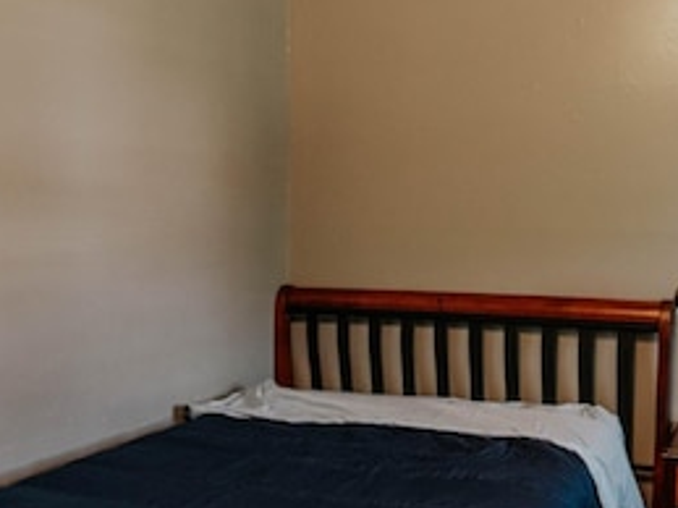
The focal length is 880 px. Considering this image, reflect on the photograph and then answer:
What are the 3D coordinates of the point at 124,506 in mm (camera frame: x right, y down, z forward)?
(-477, 571, 2000)

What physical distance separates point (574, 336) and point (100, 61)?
5.51 ft

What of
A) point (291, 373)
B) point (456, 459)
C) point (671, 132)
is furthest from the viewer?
point (291, 373)

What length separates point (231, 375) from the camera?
3.10 metres

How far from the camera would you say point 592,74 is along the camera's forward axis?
2.86m

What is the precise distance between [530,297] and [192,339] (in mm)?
1131

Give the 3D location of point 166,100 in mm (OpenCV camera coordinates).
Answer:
(-517, -460, 2816)

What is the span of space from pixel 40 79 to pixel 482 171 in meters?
1.42

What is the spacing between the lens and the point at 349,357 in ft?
10.6

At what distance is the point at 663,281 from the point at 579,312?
0.95 ft

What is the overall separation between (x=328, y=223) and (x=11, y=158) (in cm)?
126

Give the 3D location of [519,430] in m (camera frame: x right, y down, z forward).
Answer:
(0.53, 0.52, 2.49)

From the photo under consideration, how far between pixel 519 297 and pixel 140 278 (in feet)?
4.04

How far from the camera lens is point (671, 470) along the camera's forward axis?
2.39m

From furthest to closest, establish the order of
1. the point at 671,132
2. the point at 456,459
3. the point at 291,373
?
the point at 291,373, the point at 671,132, the point at 456,459

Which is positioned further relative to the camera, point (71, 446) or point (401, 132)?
point (401, 132)

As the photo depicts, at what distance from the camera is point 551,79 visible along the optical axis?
9.59ft

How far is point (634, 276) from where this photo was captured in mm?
2813

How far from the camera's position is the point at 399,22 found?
3161mm

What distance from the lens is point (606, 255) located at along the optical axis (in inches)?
112

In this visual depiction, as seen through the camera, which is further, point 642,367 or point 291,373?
point 291,373

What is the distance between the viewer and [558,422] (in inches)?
99.1
